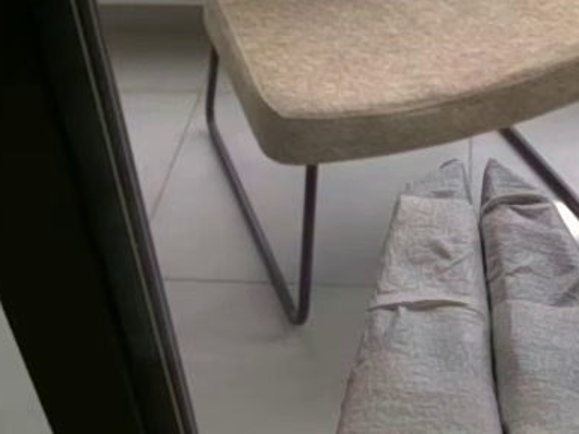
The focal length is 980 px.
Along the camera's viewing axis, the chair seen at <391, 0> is 158 centimetres out.
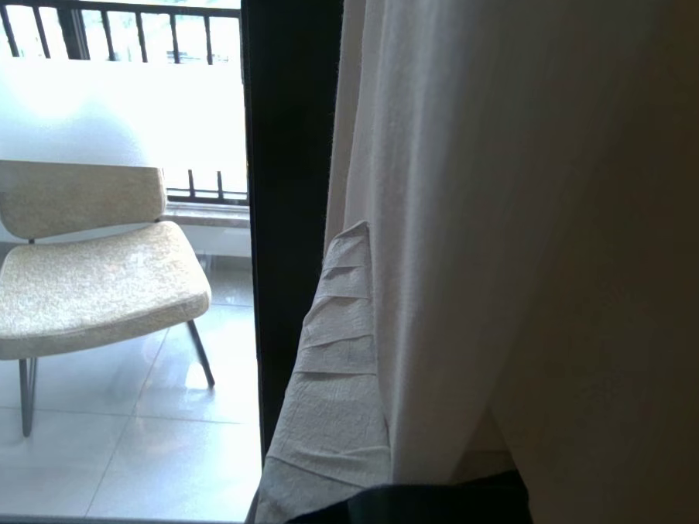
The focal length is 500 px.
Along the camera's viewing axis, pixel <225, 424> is 151 centimetres out.
